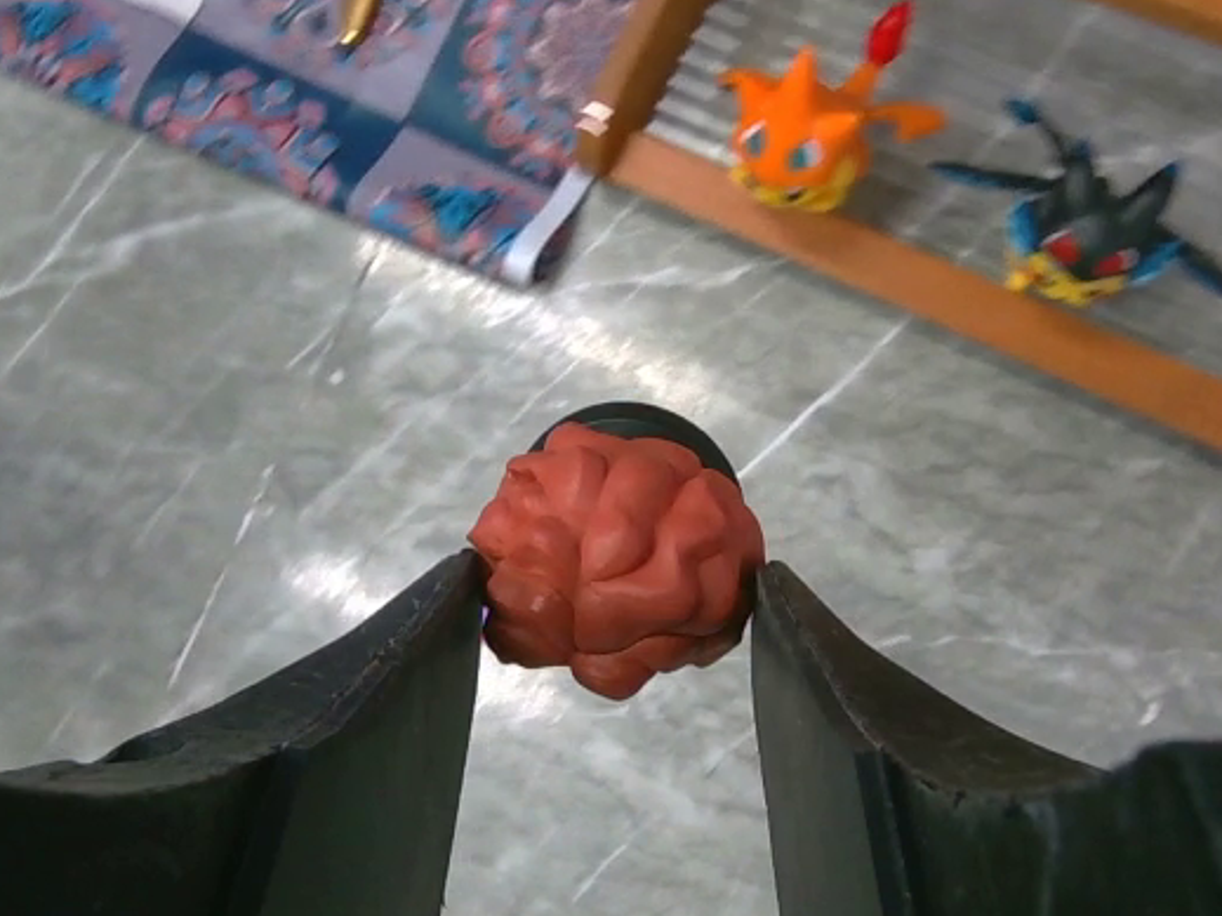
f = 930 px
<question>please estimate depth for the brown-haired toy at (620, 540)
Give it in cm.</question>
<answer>about 13 cm</answer>
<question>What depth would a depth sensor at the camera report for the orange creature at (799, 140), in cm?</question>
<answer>about 27 cm</answer>
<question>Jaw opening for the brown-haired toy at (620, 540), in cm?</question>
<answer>about 4 cm</answer>
